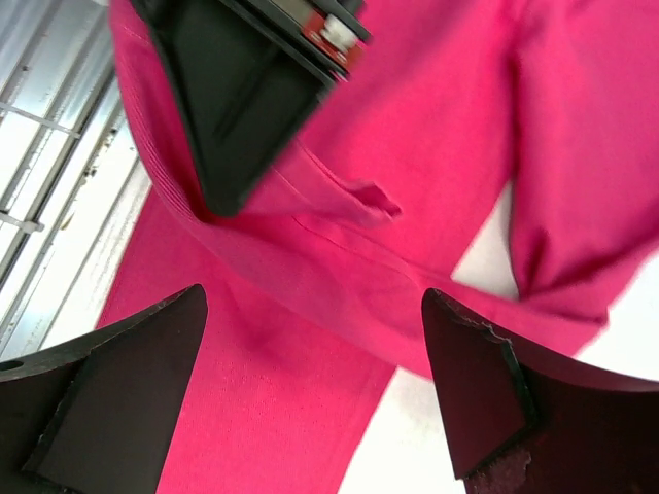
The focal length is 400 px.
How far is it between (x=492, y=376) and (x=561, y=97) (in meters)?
0.32

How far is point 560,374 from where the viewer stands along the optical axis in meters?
0.07

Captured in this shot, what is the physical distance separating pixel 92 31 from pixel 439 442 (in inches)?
16.34

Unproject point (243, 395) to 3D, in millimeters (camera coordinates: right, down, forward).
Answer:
(-65, 107, 302)

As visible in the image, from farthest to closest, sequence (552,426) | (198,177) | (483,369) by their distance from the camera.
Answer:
(198,177) > (483,369) > (552,426)

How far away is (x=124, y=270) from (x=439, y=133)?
263 mm

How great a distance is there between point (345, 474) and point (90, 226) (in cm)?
27.2

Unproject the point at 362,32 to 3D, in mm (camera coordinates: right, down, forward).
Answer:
(11, -71, 130)

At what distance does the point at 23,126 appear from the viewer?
271mm

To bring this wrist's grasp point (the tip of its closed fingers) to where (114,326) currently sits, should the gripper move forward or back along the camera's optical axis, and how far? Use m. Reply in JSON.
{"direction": "back", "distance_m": 0.047}

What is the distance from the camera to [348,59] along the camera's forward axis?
131 mm

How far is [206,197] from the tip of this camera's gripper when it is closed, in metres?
0.07

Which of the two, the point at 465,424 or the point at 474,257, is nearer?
the point at 465,424

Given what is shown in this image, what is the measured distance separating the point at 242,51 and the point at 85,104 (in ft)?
0.65

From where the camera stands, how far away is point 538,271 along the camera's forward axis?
13.47 inches

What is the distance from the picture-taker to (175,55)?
0.14m

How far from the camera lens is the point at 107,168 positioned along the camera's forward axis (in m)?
0.28

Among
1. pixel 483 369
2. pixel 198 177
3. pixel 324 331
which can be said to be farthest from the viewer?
pixel 324 331

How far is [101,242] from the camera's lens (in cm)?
28.4

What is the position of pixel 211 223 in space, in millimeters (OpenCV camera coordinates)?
(-60, -15, 204)

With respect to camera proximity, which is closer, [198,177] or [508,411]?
[508,411]

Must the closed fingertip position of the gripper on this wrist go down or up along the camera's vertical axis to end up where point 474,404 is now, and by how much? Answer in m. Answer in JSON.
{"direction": "down", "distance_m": 0.021}

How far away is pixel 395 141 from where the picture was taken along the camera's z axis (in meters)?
0.32

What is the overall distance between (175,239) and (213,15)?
0.18m

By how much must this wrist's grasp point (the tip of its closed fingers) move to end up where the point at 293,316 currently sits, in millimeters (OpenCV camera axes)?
(-21, 32, 162)

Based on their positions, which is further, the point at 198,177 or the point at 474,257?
the point at 474,257

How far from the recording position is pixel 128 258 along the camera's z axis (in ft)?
0.94
